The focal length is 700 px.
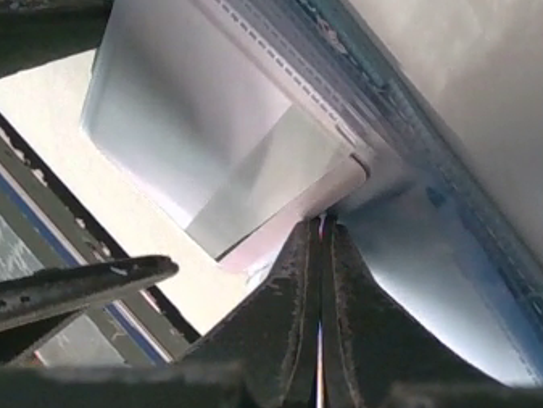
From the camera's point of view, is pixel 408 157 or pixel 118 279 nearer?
pixel 408 157

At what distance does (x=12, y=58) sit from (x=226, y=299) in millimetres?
113

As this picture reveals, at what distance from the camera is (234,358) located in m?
0.080

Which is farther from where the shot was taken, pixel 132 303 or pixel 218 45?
pixel 132 303

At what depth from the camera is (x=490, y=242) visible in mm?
116

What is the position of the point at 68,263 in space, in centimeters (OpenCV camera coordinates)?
(-10.6, 3.1, 37.7)

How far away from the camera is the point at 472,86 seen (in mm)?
103

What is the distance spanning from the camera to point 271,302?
0.099 m

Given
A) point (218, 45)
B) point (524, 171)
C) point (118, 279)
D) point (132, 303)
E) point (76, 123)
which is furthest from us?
point (132, 303)

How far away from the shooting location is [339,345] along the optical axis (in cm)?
8.5

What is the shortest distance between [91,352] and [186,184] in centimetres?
35.2

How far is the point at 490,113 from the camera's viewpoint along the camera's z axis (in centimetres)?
10.3

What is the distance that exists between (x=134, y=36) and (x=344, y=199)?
0.056m

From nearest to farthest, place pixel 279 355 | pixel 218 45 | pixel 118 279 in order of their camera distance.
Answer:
pixel 279 355 < pixel 218 45 < pixel 118 279

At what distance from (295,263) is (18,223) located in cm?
33.3

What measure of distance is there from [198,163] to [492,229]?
71mm

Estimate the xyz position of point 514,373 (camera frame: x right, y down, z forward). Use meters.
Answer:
(0.047, 0.032, 0.132)

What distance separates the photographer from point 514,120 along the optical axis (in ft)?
0.329

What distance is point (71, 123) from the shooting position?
0.842ft

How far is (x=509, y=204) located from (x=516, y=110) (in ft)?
0.061

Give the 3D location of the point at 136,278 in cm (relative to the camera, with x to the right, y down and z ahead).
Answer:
(-2.8, 1.5, 14.8)

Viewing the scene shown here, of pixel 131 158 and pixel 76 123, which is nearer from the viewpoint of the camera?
pixel 131 158

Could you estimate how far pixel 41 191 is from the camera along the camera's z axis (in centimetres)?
34.6
